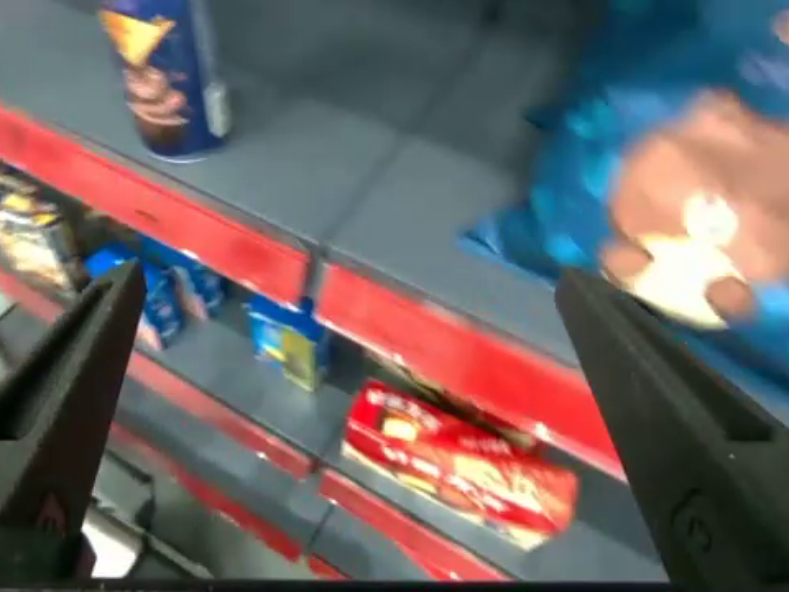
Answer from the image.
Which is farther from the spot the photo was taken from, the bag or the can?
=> The can
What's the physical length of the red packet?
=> 24.1 cm
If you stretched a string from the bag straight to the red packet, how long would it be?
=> 39.7 cm
